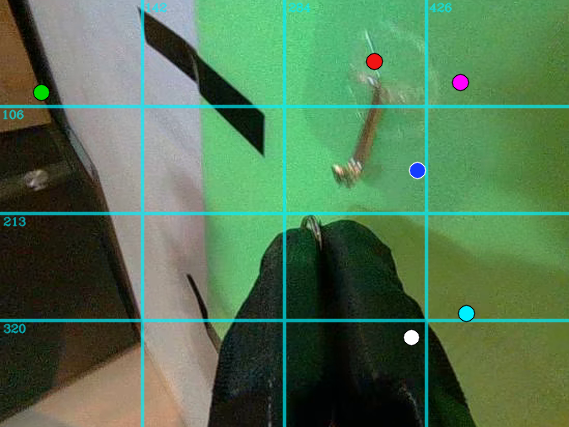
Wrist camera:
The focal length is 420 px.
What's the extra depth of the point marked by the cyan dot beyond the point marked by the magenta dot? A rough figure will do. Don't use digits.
Two centimetres
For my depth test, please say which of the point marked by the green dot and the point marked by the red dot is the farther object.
The point marked by the green dot
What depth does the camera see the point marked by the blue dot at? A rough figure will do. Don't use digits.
Ten centimetres
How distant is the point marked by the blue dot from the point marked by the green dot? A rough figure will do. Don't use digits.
Fifty-eight centimetres
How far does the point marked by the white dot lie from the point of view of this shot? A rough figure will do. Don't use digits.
Six centimetres
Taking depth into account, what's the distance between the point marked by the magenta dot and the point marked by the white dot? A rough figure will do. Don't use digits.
Five centimetres
